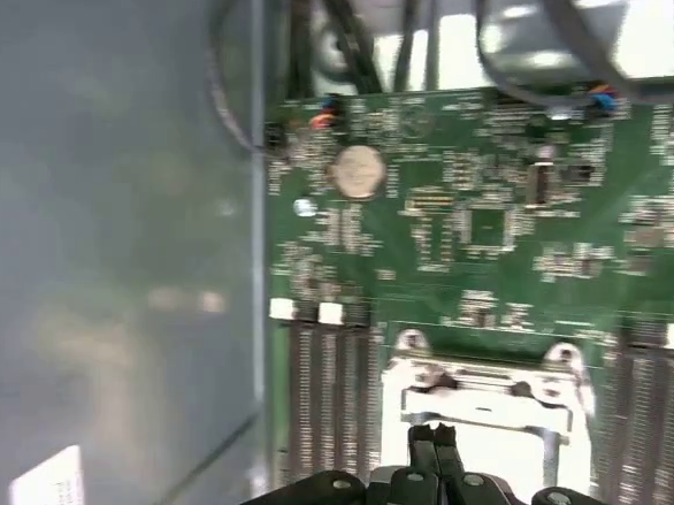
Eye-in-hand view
Would you say pixel column 189, row 338 is behind pixel column 254, row 296, depth-wise, from the camera's view? Return a boolean.
False
distance from camera to the cpu cover at column 482, row 380 (mm)?
169
Please give distance of pixel column 189, row 338 from pixel column 614, row 393. In mm, please.
148
How far away from the viewer does pixel column 23, row 177 sit (mm)?
90
How far is pixel column 174, row 171 from where the picture was taken (mm)?
137
is pixel column 614, row 393 closer than 220 mm to the camera
Return a boolean.
True
